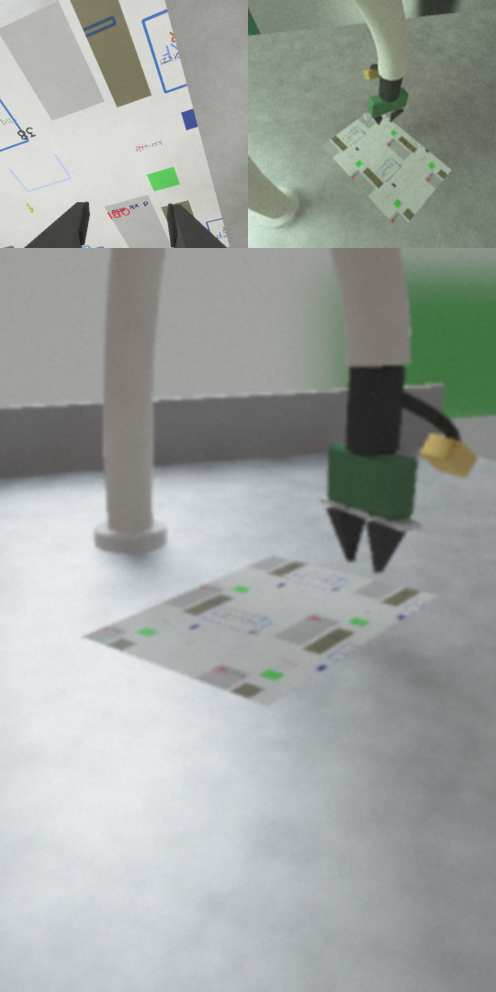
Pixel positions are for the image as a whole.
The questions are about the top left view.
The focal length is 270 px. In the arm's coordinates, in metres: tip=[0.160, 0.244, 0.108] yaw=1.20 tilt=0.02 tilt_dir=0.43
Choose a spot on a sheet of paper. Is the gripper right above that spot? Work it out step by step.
Sheet of paper: pixel (60, 144)
Going straight down, the gripper lands at: (128, 152)
Error right in the image ~ -0.040 m
Error up in the image ~ 0.005 m
Image right, in the arm's axes = (cos(yaw), sin(yaw)) = (cos(1.20), sin(1.20)) = (0.362, 0.932)
Image up, in the arm's axes = (-sin(yaw), cos(yaw)) = (-0.932, 0.362)
Move = error right * image right + error up * image up = -0.040 * (0.362, 0.932) + 0.005 * (-0.932, 0.362) = (-0.019, -0.035) m
New position = tip + move = (0.160, 0.244) + (-0.019, -0.035) = (0.141, 0.209) m
Distance to move = sqrt((-0.019)**2 + (-0.035)**2) = 0.040 m
Lined up (within 0.02 m)? 0.040 >= 0.02, so no
